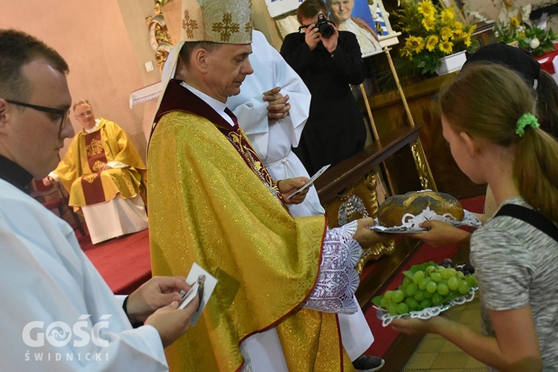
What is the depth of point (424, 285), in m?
1.55
